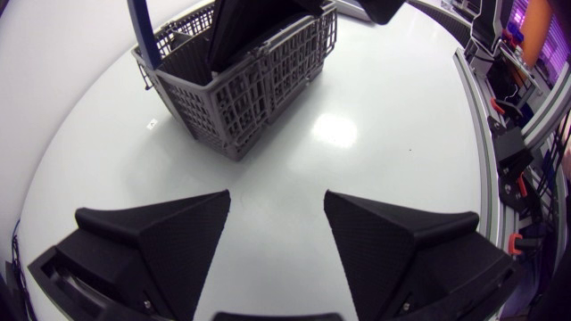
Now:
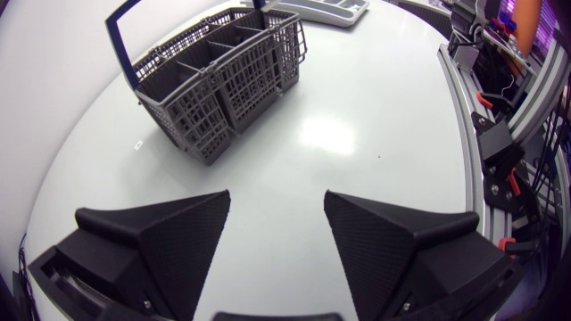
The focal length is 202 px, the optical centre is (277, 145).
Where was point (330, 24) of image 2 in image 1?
[353, 16]
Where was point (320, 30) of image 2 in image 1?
[344, 22]
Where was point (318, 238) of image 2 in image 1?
hidden
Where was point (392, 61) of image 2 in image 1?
[414, 59]
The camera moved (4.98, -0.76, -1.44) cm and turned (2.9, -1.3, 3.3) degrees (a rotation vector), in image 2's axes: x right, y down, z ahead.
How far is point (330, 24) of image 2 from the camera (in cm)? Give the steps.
Same point in image 1: (353, 16)
Lens distortion: too large to triangulate
Depth by eye ≈ 46.5 cm
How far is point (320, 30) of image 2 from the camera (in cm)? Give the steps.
Same point in image 1: (344, 22)
Lens distortion: too large to triangulate
Depth by eye ≈ 44.4 cm
